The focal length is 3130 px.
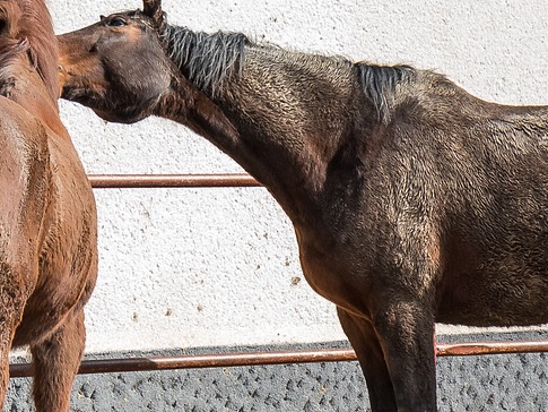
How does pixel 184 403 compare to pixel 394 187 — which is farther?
pixel 184 403

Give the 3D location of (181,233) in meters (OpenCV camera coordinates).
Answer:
(-0.43, 0.13, 14.56)

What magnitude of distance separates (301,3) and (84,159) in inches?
59.1

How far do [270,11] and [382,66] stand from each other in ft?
9.69

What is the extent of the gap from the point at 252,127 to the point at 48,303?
2.15 meters

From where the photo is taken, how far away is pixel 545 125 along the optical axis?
39.2ft

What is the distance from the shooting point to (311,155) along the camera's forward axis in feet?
38.1

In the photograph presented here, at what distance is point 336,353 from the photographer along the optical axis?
12.7 meters

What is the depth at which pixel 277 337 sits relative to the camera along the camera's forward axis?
48.9ft

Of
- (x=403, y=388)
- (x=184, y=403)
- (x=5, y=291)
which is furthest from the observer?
(x=184, y=403)

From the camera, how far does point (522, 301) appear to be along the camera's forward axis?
1181 cm

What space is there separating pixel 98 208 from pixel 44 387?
170 inches

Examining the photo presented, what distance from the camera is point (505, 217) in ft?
38.1

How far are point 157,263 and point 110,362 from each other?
7.82 feet

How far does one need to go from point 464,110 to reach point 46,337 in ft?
8.45

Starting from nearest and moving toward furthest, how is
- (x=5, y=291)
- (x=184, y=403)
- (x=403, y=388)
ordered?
(x=5, y=291) < (x=403, y=388) < (x=184, y=403)

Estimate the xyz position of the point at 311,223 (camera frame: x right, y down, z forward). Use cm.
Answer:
(14, 6, 1159)

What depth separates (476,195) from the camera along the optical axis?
11622 millimetres

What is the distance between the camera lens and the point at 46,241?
9.47m

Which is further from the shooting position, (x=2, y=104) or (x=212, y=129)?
(x=212, y=129)

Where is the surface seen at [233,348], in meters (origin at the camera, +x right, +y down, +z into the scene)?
(-0.19, 0.66, 14.65)

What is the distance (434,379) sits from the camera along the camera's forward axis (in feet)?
37.4
